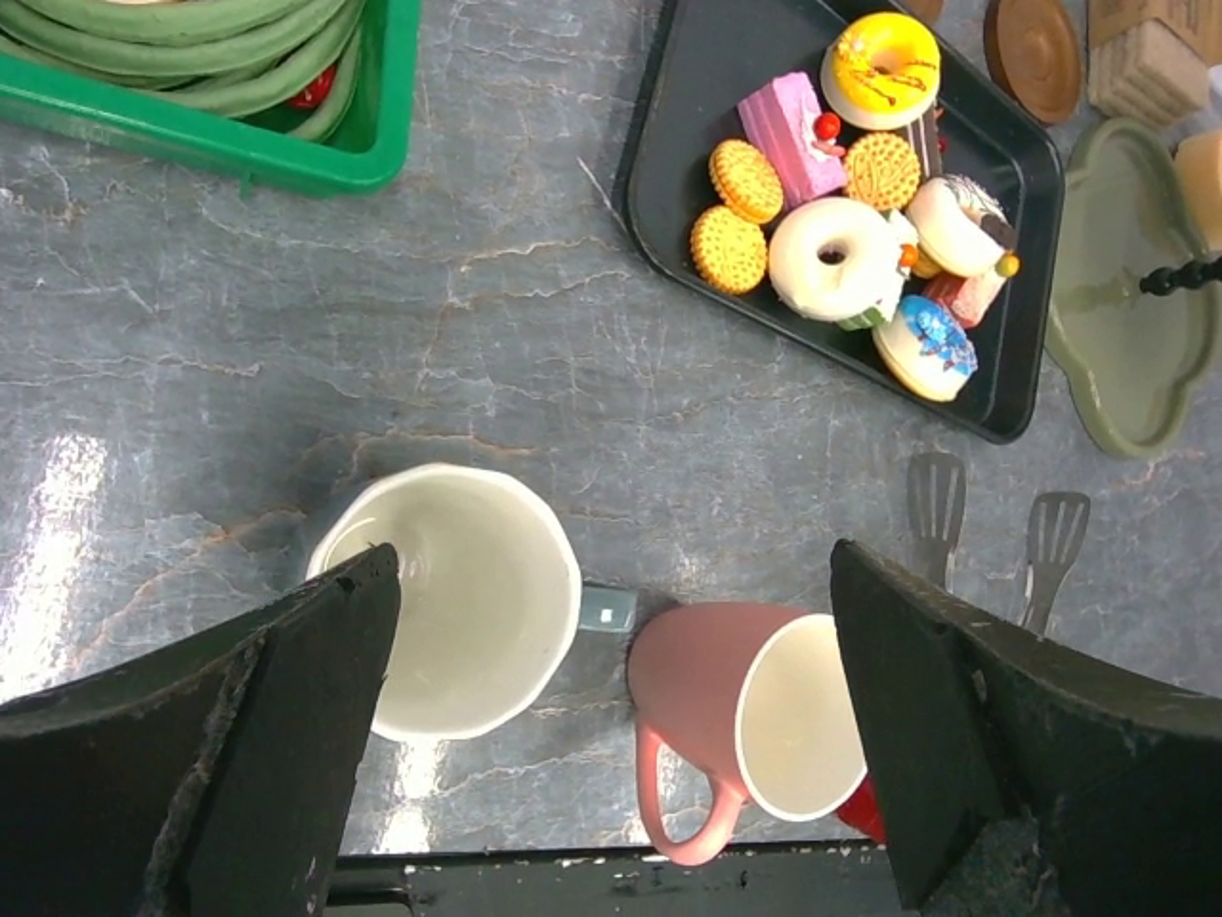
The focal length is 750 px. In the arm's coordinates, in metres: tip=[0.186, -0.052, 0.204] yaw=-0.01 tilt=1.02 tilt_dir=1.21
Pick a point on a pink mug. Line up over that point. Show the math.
Pink mug: pixel (736, 682)
Spot straight below the gripper: (397, 531)
Error right in the picture: about 0.112 m
Error up in the picture: about -0.058 m
Picture right, in the arm's axes = (cos(yaw), sin(yaw)) = (cos(-0.01), sin(-0.01)) = (1.000, -0.010)
Picture up, in the arm's axes = (-sin(yaw), cos(yaw)) = (0.010, 1.000)
Move = error right * picture right + error up * picture up = 0.112 * (1.000, -0.010) + (-0.058) * (0.010, 1.000) = (0.111, -0.059) m
Target = tip + move = (0.186, -0.052) + (0.111, -0.059) = (0.297, -0.111) m
Distance to move = sqrt(0.111^2 + (-0.059)^2) = 0.126 m
Already lined up (within 0.02 m)? 0.126 >= 0.02, so no
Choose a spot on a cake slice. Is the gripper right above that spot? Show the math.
Cake slice: pixel (778, 113)
Spot straight below the gripper: (397, 531)
Error right in the picture: about 0.195 m
Error up in the picture: about 0.223 m
Picture right, in the arm's axes = (cos(yaw), sin(yaw)) = (cos(-0.01), sin(-0.01)) = (1.000, -0.010)
Picture up, in the arm's axes = (-sin(yaw), cos(yaw)) = (0.010, 1.000)
Move = error right * picture right + error up * picture up = 0.195 * (1.000, -0.010) + 0.223 * (0.010, 1.000) = (0.197, 0.221) m
Target = tip + move = (0.186, -0.052) + (0.197, 0.221) = (0.383, 0.169) m
Distance to move = sqrt(0.197^2 + 0.221^2) = 0.296 m
Lined up (within 0.02 m)? 0.296 >= 0.02, so no
